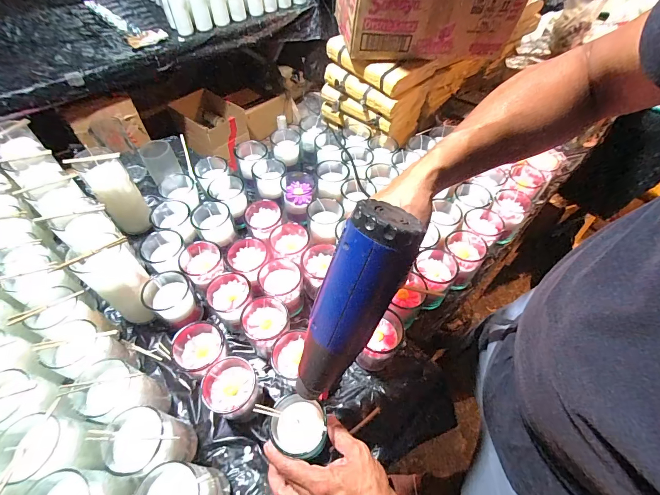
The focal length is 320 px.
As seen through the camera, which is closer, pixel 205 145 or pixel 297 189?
pixel 297 189

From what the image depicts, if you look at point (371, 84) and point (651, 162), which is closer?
point (371, 84)

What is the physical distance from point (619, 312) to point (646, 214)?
0.087m

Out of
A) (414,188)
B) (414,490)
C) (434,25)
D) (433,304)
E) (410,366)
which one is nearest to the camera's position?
(414,188)

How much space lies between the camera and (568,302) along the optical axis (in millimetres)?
277

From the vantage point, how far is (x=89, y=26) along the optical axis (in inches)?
51.83

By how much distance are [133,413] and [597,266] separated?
0.499m

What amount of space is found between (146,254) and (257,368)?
1.019 feet

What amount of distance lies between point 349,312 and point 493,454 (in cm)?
37.6

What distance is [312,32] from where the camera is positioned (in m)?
1.541

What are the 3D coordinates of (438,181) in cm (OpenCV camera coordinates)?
(11.9, -7.2, 35.2)

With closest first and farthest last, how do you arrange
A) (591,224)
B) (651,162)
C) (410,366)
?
1. (410,366)
2. (651,162)
3. (591,224)

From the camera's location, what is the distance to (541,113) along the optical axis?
347 millimetres

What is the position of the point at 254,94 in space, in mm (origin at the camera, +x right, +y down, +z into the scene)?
(-435, -881, 1855)

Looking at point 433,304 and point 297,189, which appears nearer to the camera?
point 433,304

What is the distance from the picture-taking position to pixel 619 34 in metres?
0.310

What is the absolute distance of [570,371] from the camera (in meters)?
0.255

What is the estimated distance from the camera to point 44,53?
1.172 meters

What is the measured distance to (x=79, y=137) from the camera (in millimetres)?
1232

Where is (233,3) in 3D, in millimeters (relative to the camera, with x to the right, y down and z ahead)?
(-384, -972, 1283)

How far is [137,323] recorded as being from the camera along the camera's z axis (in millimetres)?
556

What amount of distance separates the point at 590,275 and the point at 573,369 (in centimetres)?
8.0

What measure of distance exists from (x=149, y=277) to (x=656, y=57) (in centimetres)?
65.0
